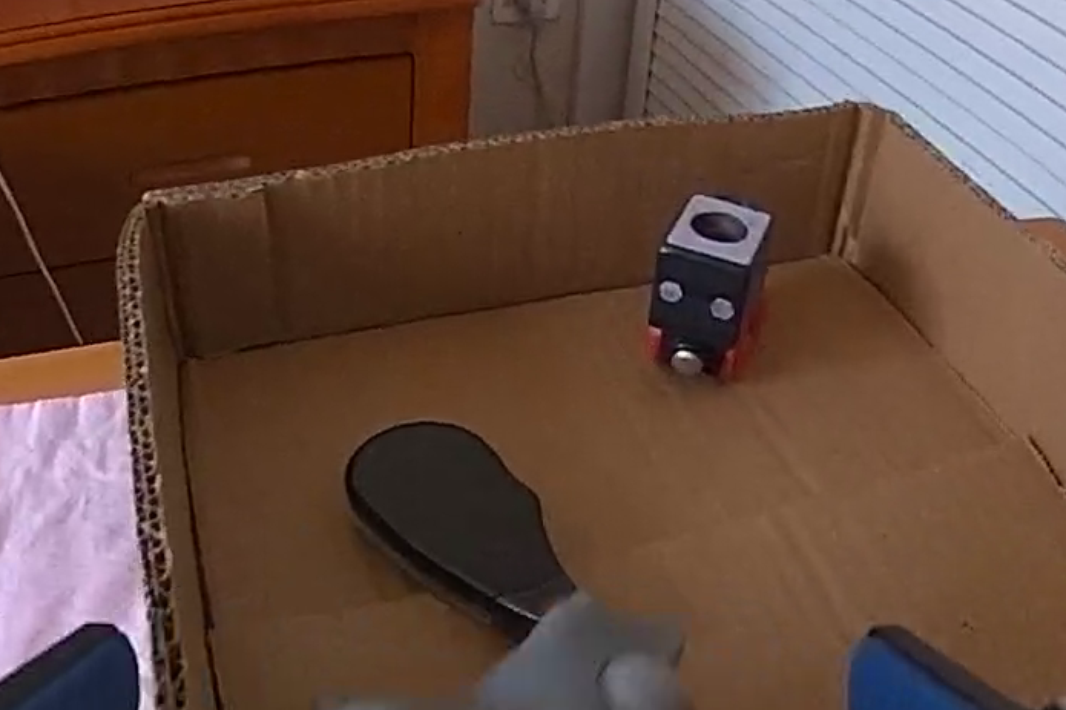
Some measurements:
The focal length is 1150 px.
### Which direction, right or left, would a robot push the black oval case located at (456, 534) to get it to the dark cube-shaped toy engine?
right

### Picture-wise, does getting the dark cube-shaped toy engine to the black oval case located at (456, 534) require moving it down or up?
down

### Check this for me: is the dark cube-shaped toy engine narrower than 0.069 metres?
Yes.

